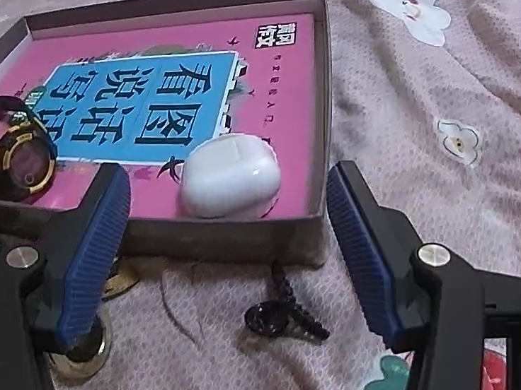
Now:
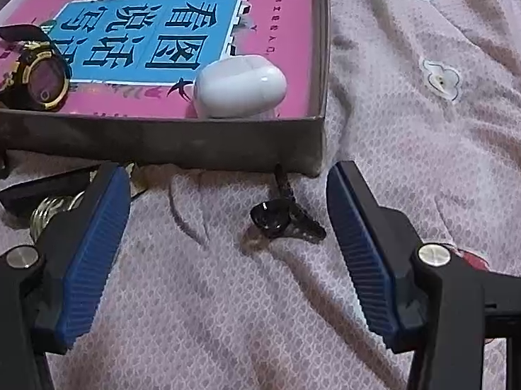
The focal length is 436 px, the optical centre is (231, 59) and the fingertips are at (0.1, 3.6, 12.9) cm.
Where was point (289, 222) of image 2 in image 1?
[288, 323]
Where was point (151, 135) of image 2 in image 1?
[139, 227]
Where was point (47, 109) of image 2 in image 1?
[30, 198]
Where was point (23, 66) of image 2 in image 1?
[3, 151]
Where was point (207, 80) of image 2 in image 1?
[196, 171]
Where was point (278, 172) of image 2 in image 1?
[275, 267]
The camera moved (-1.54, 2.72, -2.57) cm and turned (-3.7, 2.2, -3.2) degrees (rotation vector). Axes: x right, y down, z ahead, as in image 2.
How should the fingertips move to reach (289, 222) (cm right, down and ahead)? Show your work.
Match in image 1: (288, 323)
Lens distortion: too large to triangulate
Depth by eye ≈ 19.2 cm
Right of the camera ≈ 2.7 cm
Down from the camera ≈ 7.6 cm
From the fingertips = (right, down, depth) - fingertips = (2.7, 7.6, 19.2) - (0.1, 3.6, 12.9) = (2.6, 4.0, 6.3) cm
Would closing now pinch that exact spot? no
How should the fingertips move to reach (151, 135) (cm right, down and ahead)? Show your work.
Match in image 1: (139, 227)
Lens distortion: too large to triangulate
Depth by eye ≈ 21.8 cm
Right of the camera = (x - centre x) × depth / focal length = (151 - 231) × 21.8 / 436 = -4.0 cm
Down from the camera = (y - centre y) × depth / focal length = (135 - 59) × 21.8 / 436 = 3.8 cm
From the fingertips = (right, down, depth) - fingertips = (-4.0, 3.8, 21.8) - (0.1, 3.6, 12.9) = (-4.1, 0.2, 8.9) cm
Would closing now pinch that exact spot? no
